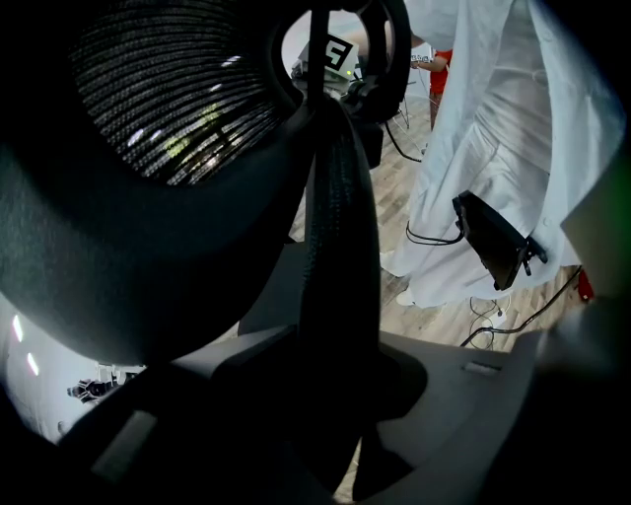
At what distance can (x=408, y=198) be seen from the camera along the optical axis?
3.993 ft

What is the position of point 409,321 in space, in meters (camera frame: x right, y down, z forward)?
(0.624, 0.455, 0.836)

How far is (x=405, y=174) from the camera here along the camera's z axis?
1.354 meters

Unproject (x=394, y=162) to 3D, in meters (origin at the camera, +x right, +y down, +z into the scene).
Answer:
(0.939, -1.070, 1.476)

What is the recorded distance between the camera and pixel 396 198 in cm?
125.6

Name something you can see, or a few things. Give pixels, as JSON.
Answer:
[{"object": "backrest", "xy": [341, 247]}]

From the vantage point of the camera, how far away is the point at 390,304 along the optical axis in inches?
36.12

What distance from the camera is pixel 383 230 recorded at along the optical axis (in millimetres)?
1164

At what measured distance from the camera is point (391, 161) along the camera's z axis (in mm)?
1495

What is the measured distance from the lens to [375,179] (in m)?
1.437

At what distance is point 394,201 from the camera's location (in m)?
1.247
